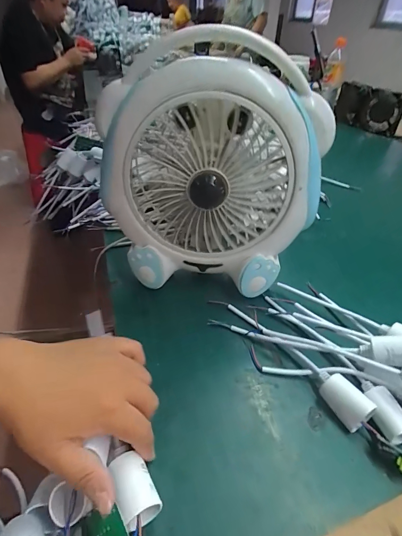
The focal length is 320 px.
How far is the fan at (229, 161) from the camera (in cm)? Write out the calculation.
Opposite edges: (245, 29), (245, 297)
True size ≈ 31.4 cm
Size in the image = 297 - 29 = 268 px
Depth = focal length × true size / size in the image = 320 × 31.4 / 268 = 37.5 cm
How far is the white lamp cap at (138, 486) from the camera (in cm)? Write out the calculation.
Opposite edges: (117, 455), (147, 525)
True size ≈ 5.6 cm
Size in the image = √((147 - 117)² + (525 - 455)²) = 76 px
Depth = focal length × true size / size in the image = 320 × 5.6 / 76 = 23.6 cm
